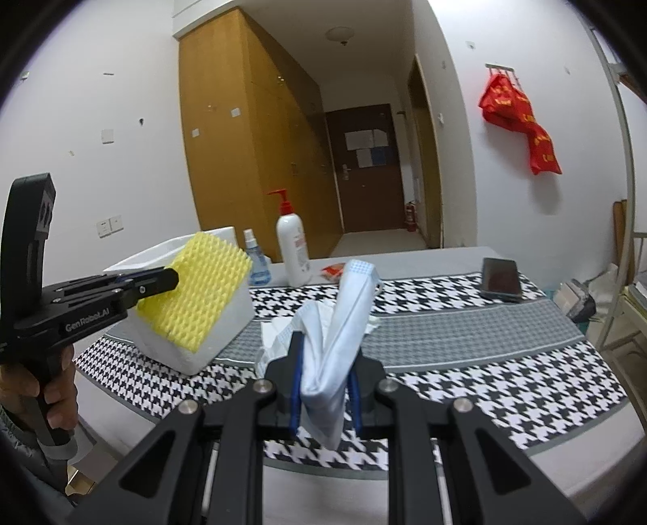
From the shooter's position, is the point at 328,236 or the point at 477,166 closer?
the point at 477,166

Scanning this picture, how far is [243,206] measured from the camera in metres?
1.57

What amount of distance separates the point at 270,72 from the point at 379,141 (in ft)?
7.53

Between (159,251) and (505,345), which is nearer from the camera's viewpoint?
(505,345)

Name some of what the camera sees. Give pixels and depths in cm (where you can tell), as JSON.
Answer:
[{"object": "small spray bottle", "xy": [254, 262]}, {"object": "red packet", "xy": [333, 270], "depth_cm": 50.5}, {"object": "light blue face mask", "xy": [343, 323], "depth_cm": 10.0}, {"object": "white pump bottle", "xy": [293, 250], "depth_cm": 48.1}, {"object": "box", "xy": [218, 323]}, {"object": "table", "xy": [505, 383], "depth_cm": 18.7}]

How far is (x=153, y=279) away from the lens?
0.16m

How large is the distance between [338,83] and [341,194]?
1.93 meters

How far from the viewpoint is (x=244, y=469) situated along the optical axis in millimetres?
42

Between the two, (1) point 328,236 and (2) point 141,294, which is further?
(1) point 328,236

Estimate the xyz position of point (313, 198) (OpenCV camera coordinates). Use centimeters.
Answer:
(-11.0, -83.9, 263.4)

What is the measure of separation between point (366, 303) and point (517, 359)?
0.798 feet

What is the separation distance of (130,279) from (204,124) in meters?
1.78

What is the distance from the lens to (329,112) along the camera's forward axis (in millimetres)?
3349

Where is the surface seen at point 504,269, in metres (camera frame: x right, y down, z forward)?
(0.348, -0.010, 0.386)

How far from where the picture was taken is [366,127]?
3.34 m

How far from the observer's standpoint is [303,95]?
238.1 cm

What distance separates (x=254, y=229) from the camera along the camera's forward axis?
1628 mm

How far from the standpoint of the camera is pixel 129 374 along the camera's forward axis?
28.7 cm
